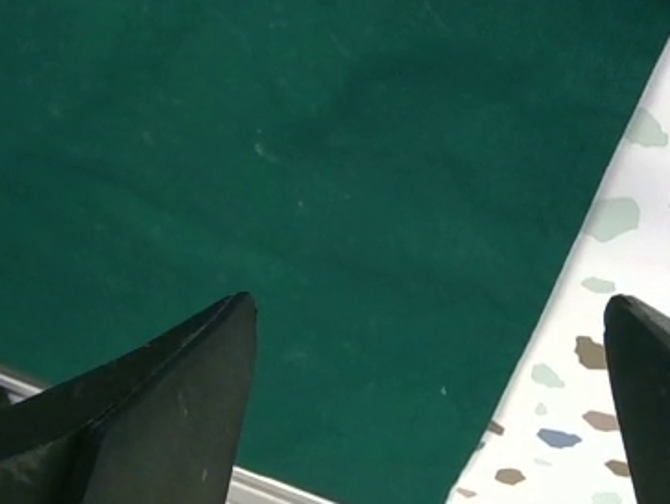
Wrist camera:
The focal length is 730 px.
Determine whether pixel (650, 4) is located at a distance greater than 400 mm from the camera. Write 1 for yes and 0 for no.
0
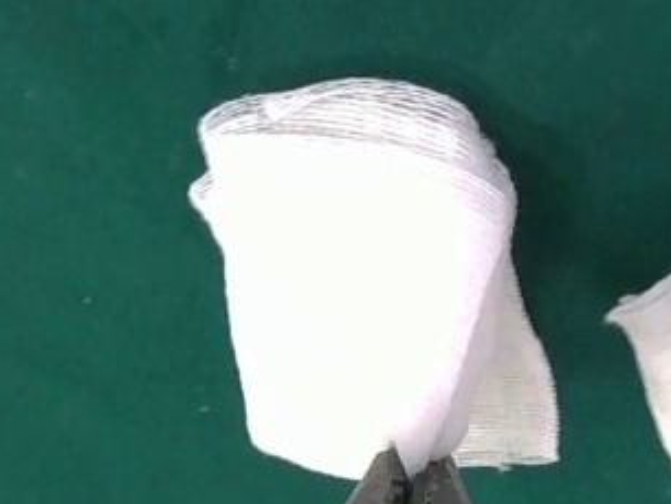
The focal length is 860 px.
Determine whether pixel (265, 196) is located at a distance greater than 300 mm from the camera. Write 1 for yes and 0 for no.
0
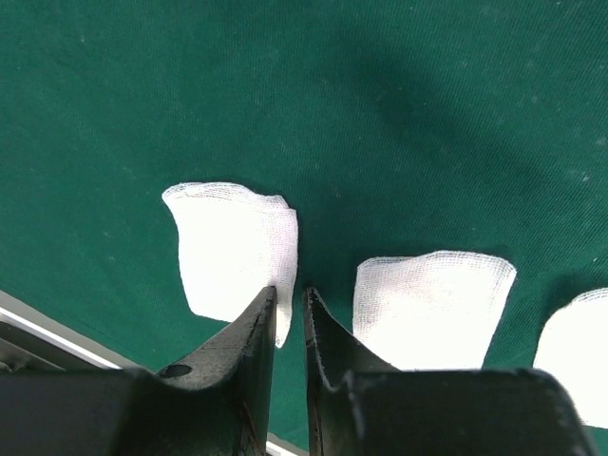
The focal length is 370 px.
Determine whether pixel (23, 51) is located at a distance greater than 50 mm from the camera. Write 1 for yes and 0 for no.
1
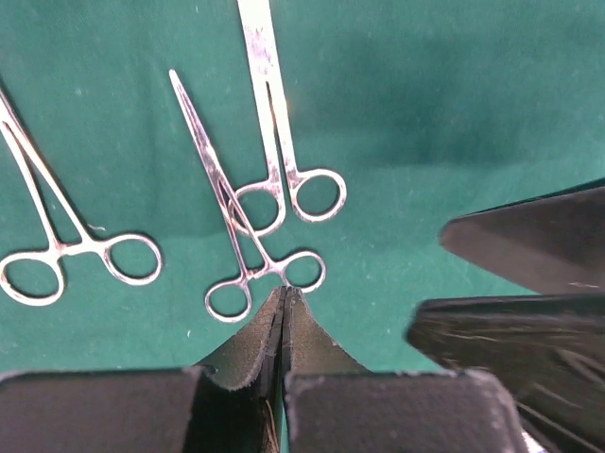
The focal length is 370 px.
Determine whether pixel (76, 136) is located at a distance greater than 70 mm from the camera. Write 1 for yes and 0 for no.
1
